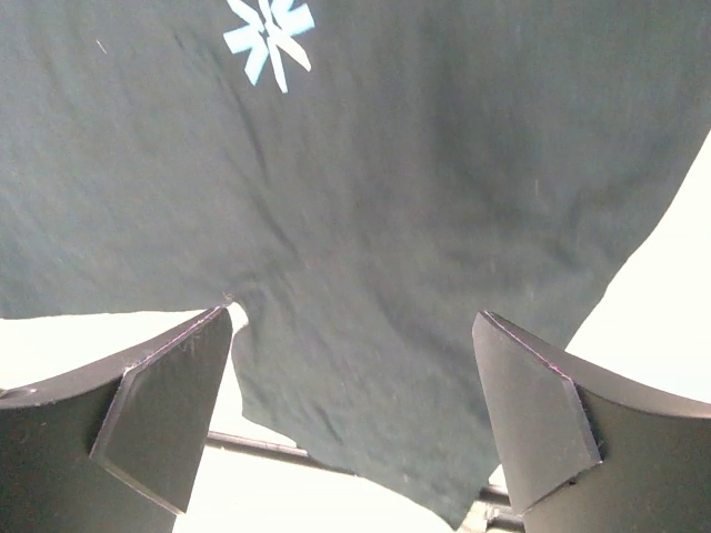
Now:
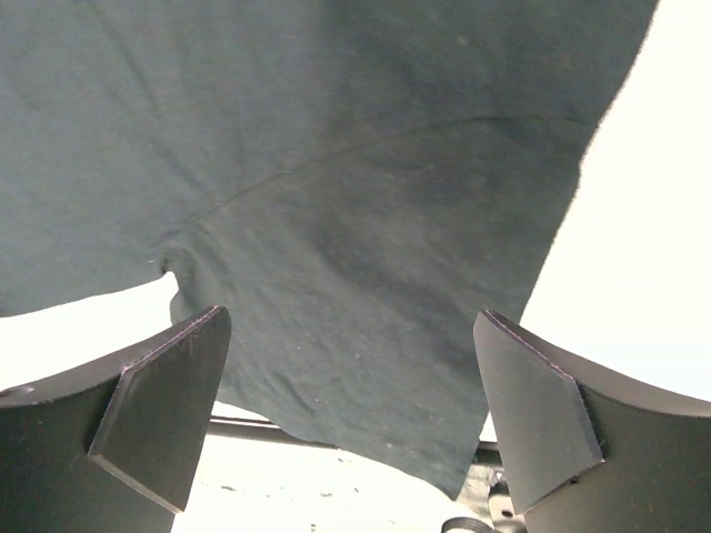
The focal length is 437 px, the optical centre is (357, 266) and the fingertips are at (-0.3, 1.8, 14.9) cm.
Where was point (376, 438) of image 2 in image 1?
[394, 469]
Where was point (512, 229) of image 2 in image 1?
[548, 319]
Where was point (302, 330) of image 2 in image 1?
[349, 371]
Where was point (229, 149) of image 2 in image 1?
[324, 219]
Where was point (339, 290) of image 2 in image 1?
[392, 344]
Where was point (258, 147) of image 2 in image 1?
[351, 222]
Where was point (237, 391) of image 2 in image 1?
[272, 415]
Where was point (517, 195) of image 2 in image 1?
[556, 300]
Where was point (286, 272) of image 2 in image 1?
[347, 323]
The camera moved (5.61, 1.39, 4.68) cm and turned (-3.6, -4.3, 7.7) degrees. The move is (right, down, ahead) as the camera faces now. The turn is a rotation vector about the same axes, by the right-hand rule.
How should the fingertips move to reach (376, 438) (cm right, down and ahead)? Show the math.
Match in image 1: (394, 469)
Lens distortion: small
Without the rotation = (394, 469) rotated by (3.6, 4.3, -7.7) degrees = (451, 430)
Disparity in x = 451 - 376 = 75 px
Pixels from centre = 451 - 357 = 94 px
Depth = (focal length * move right - pixels from centre * move ahead) / disparity = (437 * 5.61 - 94 * 4.68) / 75 = (2451.57 - 439.92) / 75 = 2011.65 / 75 = 26.8 cm
Right of the camera: about 1.2 cm
Down from the camera: about 10.7 cm
From the fingertips = (right, down, depth) - fingertips = (1.2, 10.7, 26.8) - (-0.3, 1.8, 14.9) = (1.5, 8.9, 11.9) cm
Between the fingers? no
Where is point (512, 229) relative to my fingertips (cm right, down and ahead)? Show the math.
Match in image 1: (548, 319)
Lens distortion: small
Without the rotation = (548, 319) rotated by (3.6, 4.3, -7.7) degrees = (591, 264)
Disparity in x = 591 - 512 = 79 px
Pixels from centre = 591 - 357 = 234 px
Depth = (focal length * move right - pixels from centre * move ahead) / disparity = (437 * 5.61 - 234 * 4.68) / 79 = (2451.57 - 1095.12) / 79 = 1356.45 / 79 = 17.2 cm
Right of the camera = (x - centre x) * depth / focal length = (512 - 357) * 17.2 / 437 = 6.1 cm
Down from the camera = (y - centre y) * depth / focal length = (229 - 266) * 17.2 / 437 = -1.5 cm
From the fingertips = (right, down, depth) - fingertips = (6.1, -1.5, 17.2) - (-0.3, 1.8, 14.9) = (6.4, -3.3, 2.3) cm
Between the fingers? no
